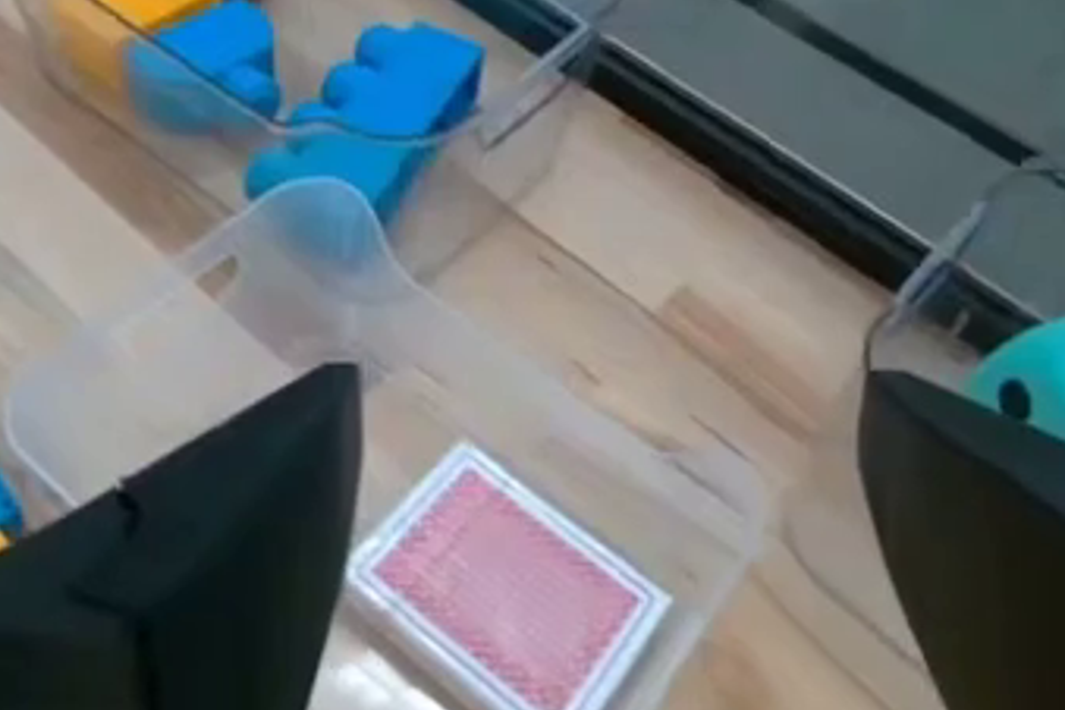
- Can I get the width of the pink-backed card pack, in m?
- 0.096 m
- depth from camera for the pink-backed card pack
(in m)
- 0.359 m
